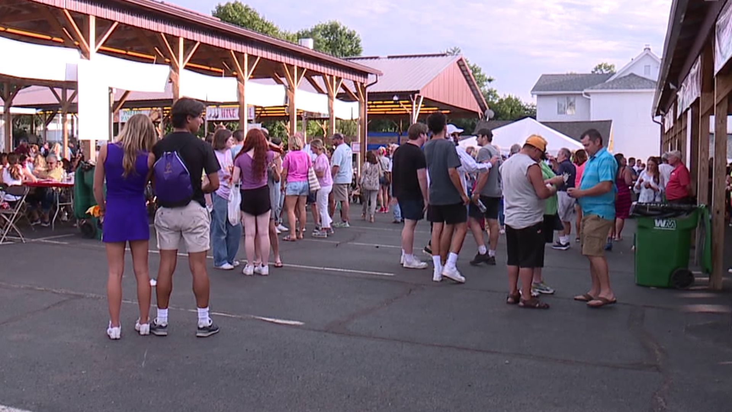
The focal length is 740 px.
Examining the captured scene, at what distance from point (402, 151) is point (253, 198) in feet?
6.52

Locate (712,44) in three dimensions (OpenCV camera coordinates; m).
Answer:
(4.33, -2.02, 9.21)

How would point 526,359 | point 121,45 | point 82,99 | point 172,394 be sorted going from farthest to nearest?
point 121,45 → point 82,99 → point 526,359 → point 172,394

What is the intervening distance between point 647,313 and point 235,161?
4.83 m

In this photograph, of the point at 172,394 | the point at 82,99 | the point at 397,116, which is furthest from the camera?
the point at 397,116

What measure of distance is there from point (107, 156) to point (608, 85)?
54560 millimetres

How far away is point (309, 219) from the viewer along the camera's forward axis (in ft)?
54.8

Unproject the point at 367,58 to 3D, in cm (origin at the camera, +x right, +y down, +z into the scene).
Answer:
(6, -705, 3525)

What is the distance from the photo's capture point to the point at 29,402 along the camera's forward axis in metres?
4.39

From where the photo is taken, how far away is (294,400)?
4496mm

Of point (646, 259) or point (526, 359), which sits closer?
point (526, 359)

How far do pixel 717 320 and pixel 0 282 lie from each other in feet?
24.4

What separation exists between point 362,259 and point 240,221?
2.05m

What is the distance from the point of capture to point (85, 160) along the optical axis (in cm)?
1206

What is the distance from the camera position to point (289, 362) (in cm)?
530

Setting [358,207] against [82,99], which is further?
[358,207]

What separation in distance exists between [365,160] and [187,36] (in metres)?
4.75

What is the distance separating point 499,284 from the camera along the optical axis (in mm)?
8633

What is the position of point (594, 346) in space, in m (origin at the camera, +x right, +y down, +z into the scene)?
(1.84, 1.13, 5.92)

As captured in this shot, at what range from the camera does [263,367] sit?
204 inches

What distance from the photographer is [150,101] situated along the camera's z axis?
1097 inches

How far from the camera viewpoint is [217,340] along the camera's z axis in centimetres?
589

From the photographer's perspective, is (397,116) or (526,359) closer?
(526,359)
